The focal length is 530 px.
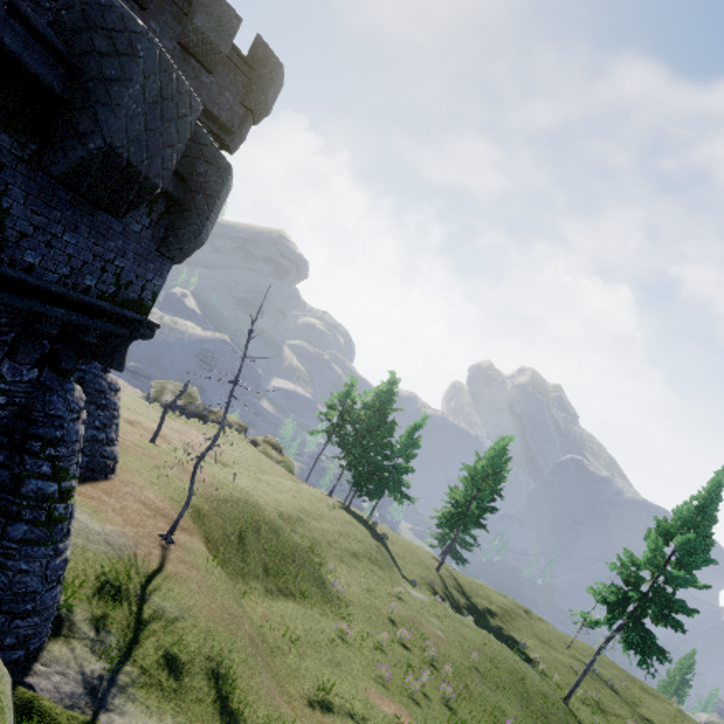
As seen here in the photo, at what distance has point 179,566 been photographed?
14.8 meters

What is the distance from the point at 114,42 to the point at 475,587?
5011cm

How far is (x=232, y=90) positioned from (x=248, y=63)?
3.46ft

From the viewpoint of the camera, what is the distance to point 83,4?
6.04 metres

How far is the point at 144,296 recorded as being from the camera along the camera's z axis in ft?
29.9

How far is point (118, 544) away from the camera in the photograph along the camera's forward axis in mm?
13568

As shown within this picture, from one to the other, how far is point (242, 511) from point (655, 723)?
1387 inches

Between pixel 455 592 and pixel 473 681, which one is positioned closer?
pixel 473 681

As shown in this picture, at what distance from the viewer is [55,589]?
8837mm

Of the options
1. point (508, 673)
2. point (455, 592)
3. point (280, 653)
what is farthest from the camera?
point (455, 592)

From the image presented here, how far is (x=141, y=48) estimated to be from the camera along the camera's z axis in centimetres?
591

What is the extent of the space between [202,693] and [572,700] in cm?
3058

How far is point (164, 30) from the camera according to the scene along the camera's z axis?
15.9m

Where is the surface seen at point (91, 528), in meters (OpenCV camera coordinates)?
(-7.55, 4.64, 13.54)

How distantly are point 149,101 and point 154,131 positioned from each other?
0.37m

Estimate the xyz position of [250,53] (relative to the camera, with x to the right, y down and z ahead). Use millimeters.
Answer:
(-3904, -10244, 18344)

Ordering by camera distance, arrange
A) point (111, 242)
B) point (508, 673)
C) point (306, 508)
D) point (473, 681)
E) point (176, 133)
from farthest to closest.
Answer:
1. point (306, 508)
2. point (508, 673)
3. point (473, 681)
4. point (111, 242)
5. point (176, 133)

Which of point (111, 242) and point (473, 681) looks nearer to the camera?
point (111, 242)

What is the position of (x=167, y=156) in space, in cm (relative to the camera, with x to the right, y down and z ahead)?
(-260, -268, 694)

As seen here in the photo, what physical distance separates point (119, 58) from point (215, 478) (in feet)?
67.2

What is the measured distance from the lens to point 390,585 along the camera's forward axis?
30.3 m

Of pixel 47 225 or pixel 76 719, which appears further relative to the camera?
pixel 76 719

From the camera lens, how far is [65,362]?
8.30 metres
